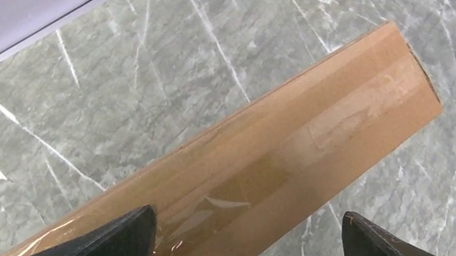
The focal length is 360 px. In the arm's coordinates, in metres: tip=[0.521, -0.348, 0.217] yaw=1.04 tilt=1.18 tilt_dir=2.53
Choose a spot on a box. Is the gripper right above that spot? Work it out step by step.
Box: pixel (270, 174)
Where the gripper would land: (242, 221)
Error right in the image ≈ 0.012 m
Error up in the image ≈ 0.021 m
Image right, in the arm's axes = (cos(yaw), sin(yaw)) = (cos(1.04), sin(1.04)) = (0.506, 0.862)
Image up, in the arm's axes = (-sin(yaw), cos(yaw)) = (-0.862, 0.506)
Move = error right · image right + error up · image up = 0.012 · (0.506, 0.862) + 0.021 · (-0.862, 0.506) = (-0.012, 0.021) m
Target = tip + move = (0.521, -0.348) + (-0.012, 0.021) = (0.509, -0.327) m
Length of the move = √((-0.012)² + 0.021²) = 0.024 m
Lined up (within 0.02 m)? 0.024 ≥ 0.02, so no
